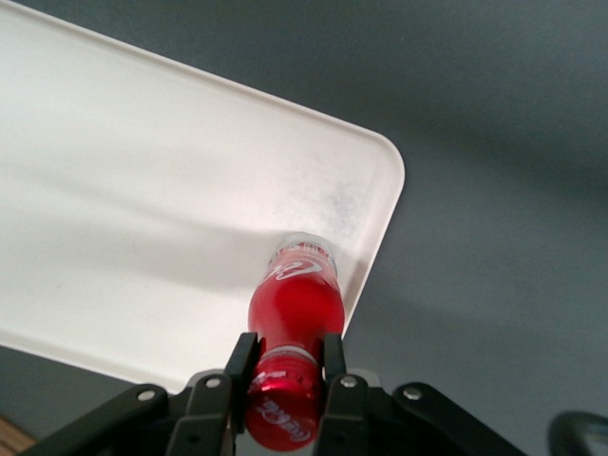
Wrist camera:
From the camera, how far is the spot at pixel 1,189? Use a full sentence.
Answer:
The distance from the camera to the spot at pixel 1,189 comes out to 288 mm.
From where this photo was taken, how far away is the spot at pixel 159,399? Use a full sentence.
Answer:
The camera is separated from the spot at pixel 159,399 by 104 mm.
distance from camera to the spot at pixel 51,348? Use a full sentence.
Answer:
Seen from the camera, the spot at pixel 51,348 lies at a depth of 318 mm.
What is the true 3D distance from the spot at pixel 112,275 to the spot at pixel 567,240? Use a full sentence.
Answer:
The spot at pixel 567,240 lies at a distance from the spot at pixel 112,275 of about 388 mm.
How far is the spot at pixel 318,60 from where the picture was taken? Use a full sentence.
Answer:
The spot at pixel 318,60 is at a depth of 274 mm.
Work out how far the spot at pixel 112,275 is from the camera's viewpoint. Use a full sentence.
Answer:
The spot at pixel 112,275 lies at roughly 306 mm from the camera.
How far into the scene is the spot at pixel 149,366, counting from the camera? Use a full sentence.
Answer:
The spot at pixel 149,366 lies at roughly 324 mm from the camera.
